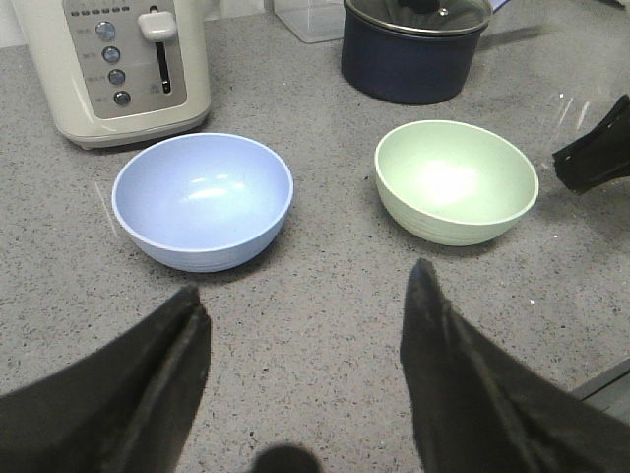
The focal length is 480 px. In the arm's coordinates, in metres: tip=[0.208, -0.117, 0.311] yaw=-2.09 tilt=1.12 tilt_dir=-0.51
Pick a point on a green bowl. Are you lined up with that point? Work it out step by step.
Green bowl: at (454, 182)
Where the gripper would land if lowered vertically: below the image
Error right in the image ≈ 0.136 m
Error up in the image ≈ 0.288 m
Image right, in the arm's axes = (cos(yaw), sin(yaw)) = (cos(-2.09), sin(-2.09)) = (-0.496, -0.868)
Image up, in the arm's axes = (-sin(yaw), cos(yaw)) = (0.868, -0.496)
Move = error right × image right + error up × image up = 0.136 × (-0.496, -0.868) + 0.288 × (0.868, -0.496) = (0.183, -0.261) m
Goal = tip + move = (0.208, -0.117) + (0.183, -0.261) = (0.391, -0.378) m
Length of the move = √(0.183² + (-0.261)²) = 0.319 m
Lined up (within 0.02 m)? 0.319 ≥ 0.02, so no
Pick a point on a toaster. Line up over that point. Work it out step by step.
Toaster: at (121, 64)
Where the gripper would land if lowered vertically: below the image
Error right in the image ≈ -0.162 m
Error up in the image ≈ 0.319 m
Image right, in the arm's axes = (cos(yaw), sin(yaw)) = (cos(-2.09), sin(-2.09)) = (-0.496, -0.868)
Image up, in the arm's axes = (-sin(yaw), cos(yaw)) = (0.868, -0.496)
Move = error right × image right + error up × image up = -0.162 × (-0.496, -0.868) + 0.319 × (0.868, -0.496) = (0.357, -0.018) m
Goal = tip + move = (0.208, -0.117) + (0.357, -0.018) = (0.565, -0.135) m
Length of the move = √(0.357² + (-0.018)²) = 0.357 m
Lined up already (within 0.02 m)? 0.357 ≥ 0.02, so no
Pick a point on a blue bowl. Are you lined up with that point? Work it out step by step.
Blue bowl: at (202, 199)
Where the gripper would land if lowered vertically: below the image
Error right in the image ≈ -0.093 m
Error up in the image ≈ 0.244 m
Image right, in the arm's axes = (cos(yaw), sin(yaw)) = (cos(-2.09), sin(-2.09)) = (-0.496, -0.868)
Image up, in the arm's axes = (-sin(yaw), cos(yaw)) = (0.868, -0.496)
Move = error right × image right + error up × image up = -0.093 × (-0.496, -0.868) + 0.244 × (0.868, -0.496) = (0.258, -0.040) m
Goal = tip + move = (0.208, -0.117) + (0.258, -0.040) = (0.466, -0.157) m
Length of the move = √(0.258² + (-0.040)²) = 0.261 m
Lined up (within 0.02 m)? 0.261 ≥ 0.02, so no
